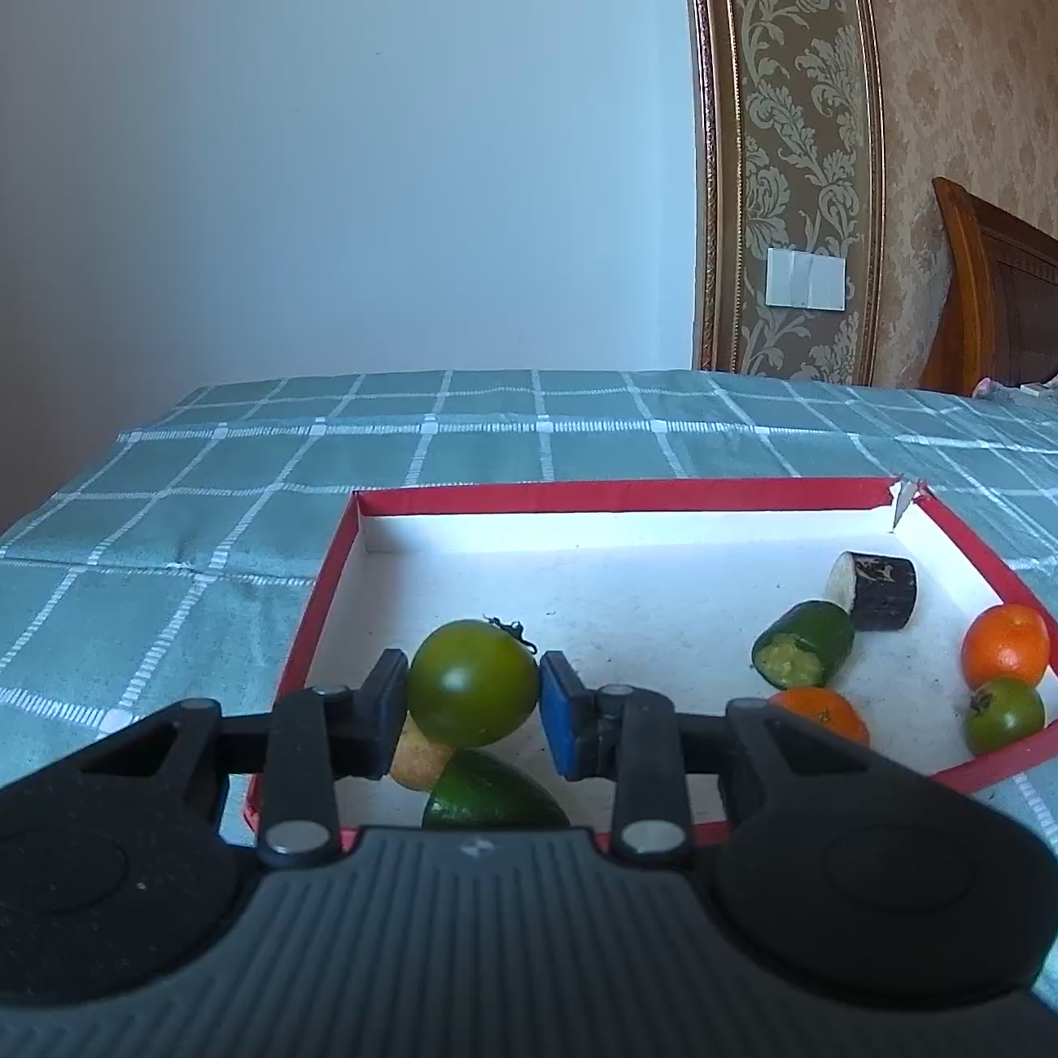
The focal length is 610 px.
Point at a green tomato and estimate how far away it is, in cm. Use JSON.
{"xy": [474, 681], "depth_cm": 13.3}
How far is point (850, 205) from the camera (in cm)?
75.5
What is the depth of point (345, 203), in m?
0.699
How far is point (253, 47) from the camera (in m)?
0.574
